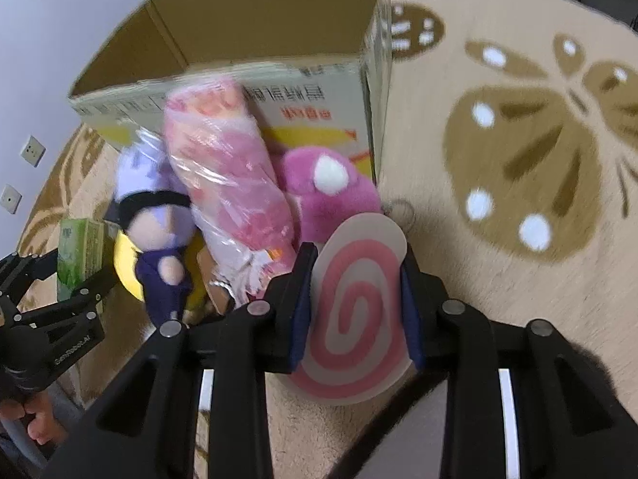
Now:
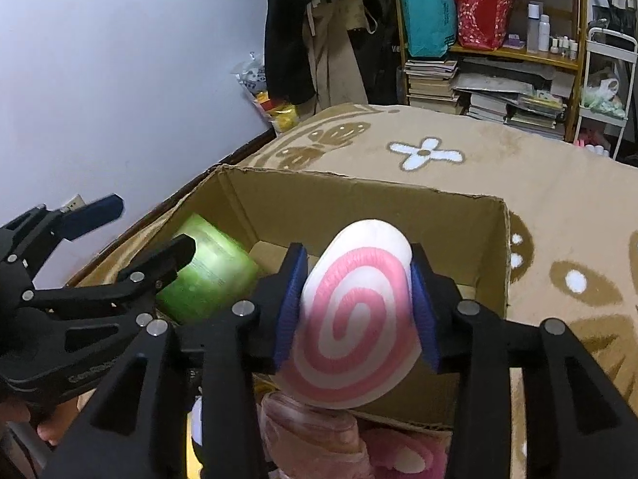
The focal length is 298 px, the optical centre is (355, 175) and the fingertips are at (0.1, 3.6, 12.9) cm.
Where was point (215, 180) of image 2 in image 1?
[143, 11]
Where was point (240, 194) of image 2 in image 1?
[166, 19]
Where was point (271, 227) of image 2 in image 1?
[196, 44]
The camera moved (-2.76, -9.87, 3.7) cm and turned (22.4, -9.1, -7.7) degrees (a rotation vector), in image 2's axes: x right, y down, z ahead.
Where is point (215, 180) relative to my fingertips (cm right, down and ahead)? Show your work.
Same point in image 1: (143, 11)
Lens distortion: too large to triangulate
Depth by eye ≈ 25.5 cm
Right of the camera ≈ -13.0 cm
Down from the camera ≈ 0.4 cm
From the fingertips = (right, down, depth) − fingertips = (-13.0, 0.4, 25.5) − (0.1, 3.6, 12.9) = (-13.1, -3.2, 12.6) cm
Is that point where the fingertips would close? no
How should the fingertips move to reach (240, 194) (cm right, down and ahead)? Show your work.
Same point in image 1: (166, 19)
Lens distortion: too large to triangulate
Depth by eye ≈ 27.3 cm
Right of the camera ≈ -11.1 cm
Down from the camera ≈ 1.8 cm
From the fingertips = (right, down, depth) − fingertips = (-11.1, 1.8, 27.3) − (0.1, 3.6, 12.9) = (-11.2, -1.8, 14.4) cm
Is that point where the fingertips would close? no
